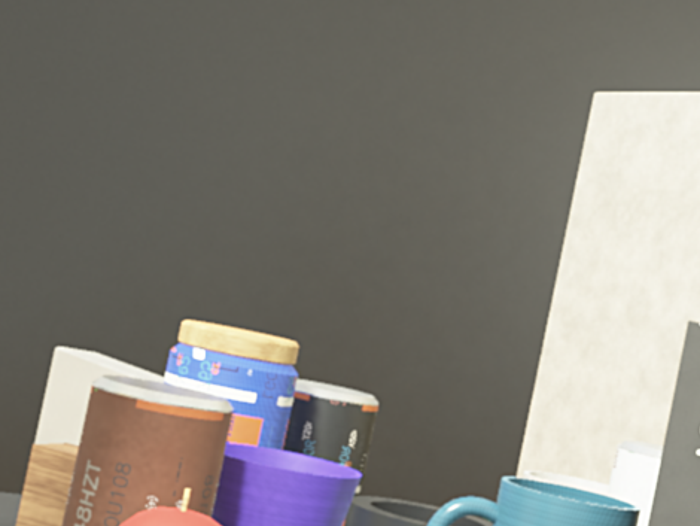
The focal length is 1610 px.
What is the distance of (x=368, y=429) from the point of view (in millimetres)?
1103

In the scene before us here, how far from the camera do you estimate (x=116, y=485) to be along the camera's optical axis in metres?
0.805

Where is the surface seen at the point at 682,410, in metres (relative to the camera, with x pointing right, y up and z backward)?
(0.164, -0.073, -0.785)

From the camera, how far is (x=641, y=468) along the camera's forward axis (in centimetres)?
96.9

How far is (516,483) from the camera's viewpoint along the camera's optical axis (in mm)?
872

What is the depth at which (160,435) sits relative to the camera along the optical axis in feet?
2.640

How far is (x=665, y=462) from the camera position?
0.786m

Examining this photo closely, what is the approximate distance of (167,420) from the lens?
805mm

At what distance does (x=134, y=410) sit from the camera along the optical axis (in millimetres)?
806

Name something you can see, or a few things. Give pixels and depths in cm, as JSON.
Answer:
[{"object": "cup", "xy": [280, 523], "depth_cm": 86.1}]
